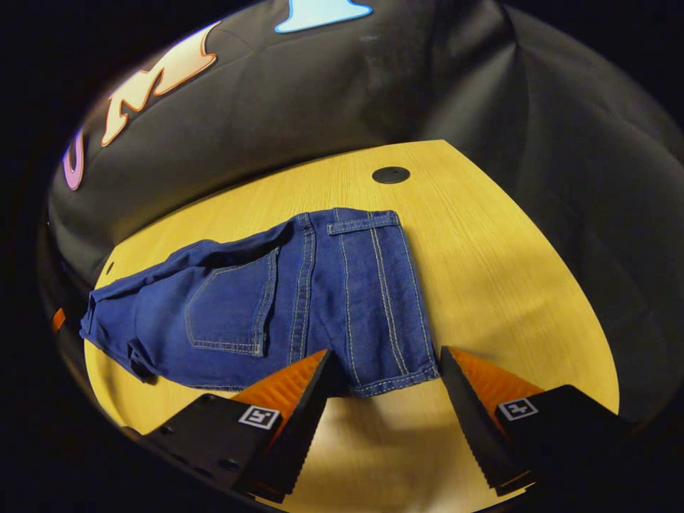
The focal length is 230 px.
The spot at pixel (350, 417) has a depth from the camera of 0.112 m.
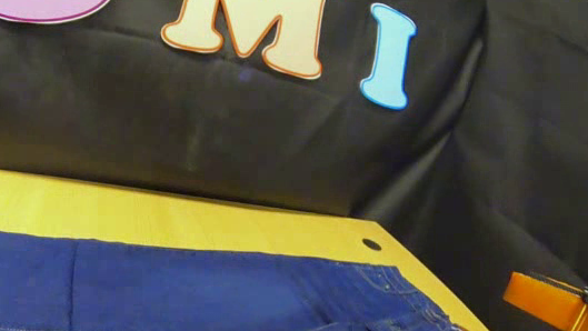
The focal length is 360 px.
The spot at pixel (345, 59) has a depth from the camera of 0.647 m.
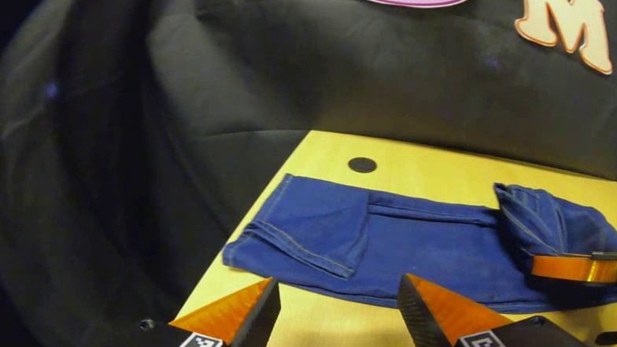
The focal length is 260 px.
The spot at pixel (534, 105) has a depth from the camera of 0.327 m.
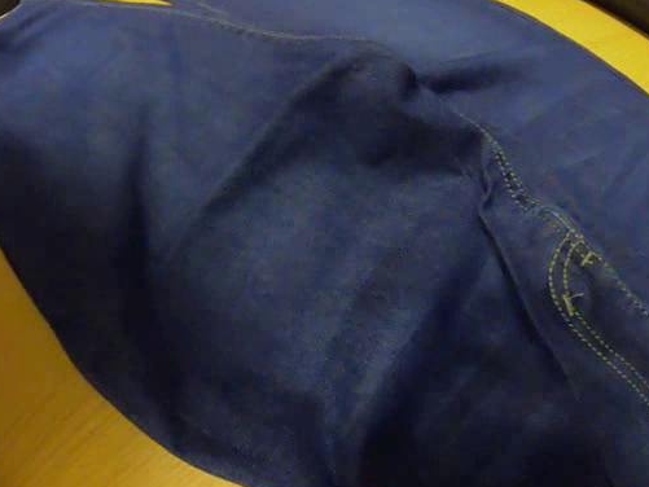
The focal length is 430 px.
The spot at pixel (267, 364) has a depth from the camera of 0.133 m.
